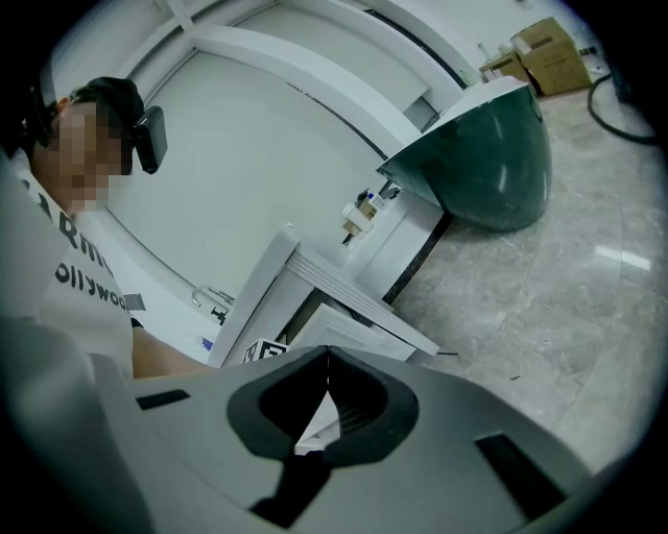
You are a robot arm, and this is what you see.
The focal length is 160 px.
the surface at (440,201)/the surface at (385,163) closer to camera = surface at (385,163)
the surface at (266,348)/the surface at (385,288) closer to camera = surface at (266,348)
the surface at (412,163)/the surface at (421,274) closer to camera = surface at (412,163)
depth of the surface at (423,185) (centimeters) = 47.0
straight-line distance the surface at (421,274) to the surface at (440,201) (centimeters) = 49.0
